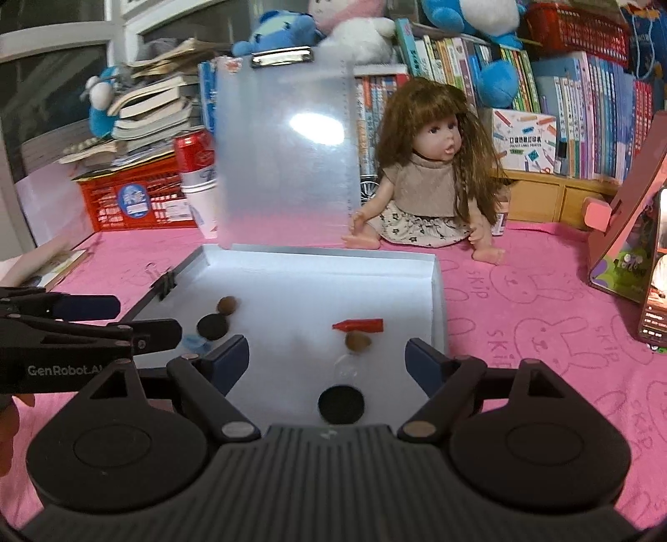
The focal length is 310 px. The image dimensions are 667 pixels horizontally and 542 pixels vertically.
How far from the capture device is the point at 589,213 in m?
0.295

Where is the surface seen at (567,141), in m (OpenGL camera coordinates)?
(0.393, 0.206, -0.373)

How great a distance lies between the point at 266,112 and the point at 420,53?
0.895 ft

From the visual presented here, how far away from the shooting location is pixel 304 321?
29.9 centimetres

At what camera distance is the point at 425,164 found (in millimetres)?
378

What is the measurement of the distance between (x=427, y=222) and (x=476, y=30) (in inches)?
14.23

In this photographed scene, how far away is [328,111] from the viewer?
430 millimetres

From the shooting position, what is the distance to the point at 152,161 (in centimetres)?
48.8

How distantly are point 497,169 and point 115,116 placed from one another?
693 millimetres

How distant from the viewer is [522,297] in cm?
30.2

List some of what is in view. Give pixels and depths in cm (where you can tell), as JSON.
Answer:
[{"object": "pink cardboard house", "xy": [629, 233]}, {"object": "binder clip", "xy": [164, 284], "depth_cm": 32.6}, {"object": "doll", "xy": [429, 180], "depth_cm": 38.8}, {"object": "open grey case", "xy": [437, 292], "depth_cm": 29.1}]

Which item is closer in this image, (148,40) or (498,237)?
(498,237)

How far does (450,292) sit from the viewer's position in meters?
0.325

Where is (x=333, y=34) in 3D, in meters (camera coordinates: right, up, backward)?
(0.006, 0.423, -0.455)

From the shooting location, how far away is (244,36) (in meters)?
0.585

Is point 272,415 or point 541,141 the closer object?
point 272,415

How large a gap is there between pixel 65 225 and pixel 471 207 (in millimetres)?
817
